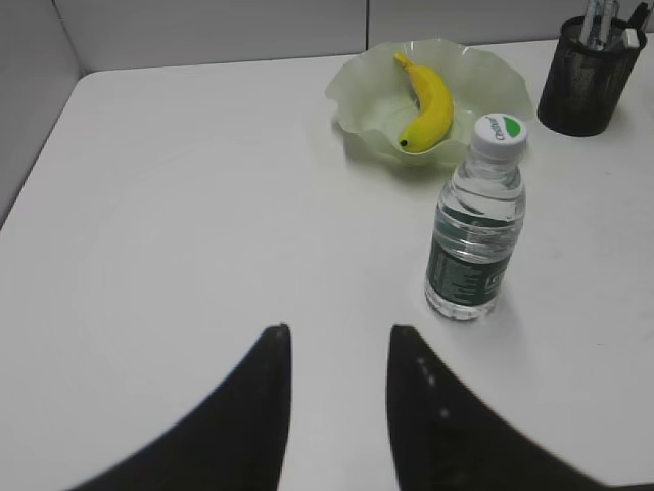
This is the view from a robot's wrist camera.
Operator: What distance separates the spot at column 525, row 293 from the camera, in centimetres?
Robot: ~42.4 centimetres
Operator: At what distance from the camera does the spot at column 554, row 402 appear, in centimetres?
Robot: ~36.0 centimetres
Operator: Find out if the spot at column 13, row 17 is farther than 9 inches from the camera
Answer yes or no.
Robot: yes
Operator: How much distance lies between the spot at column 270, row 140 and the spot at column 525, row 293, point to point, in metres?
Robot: ~0.320 metres
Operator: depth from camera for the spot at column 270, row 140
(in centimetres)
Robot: ~58.0 centimetres
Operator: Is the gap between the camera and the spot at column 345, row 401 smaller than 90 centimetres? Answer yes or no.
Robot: yes
